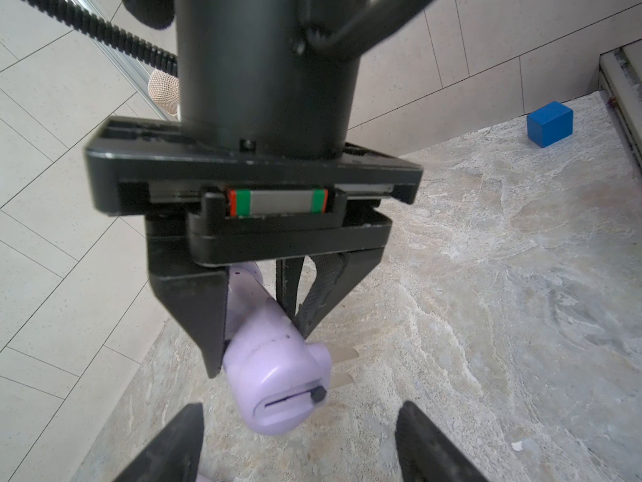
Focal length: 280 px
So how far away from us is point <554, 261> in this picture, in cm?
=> Depth: 26.6 cm.
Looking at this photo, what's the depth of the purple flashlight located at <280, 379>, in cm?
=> The camera is 10.3 cm from the purple flashlight located at <280, 379>.
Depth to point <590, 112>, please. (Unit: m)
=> Maybe 0.351 m.
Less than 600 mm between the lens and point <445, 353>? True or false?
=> True
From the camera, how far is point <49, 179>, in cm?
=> About 46.8 cm from the camera.
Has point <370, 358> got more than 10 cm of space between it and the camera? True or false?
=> True
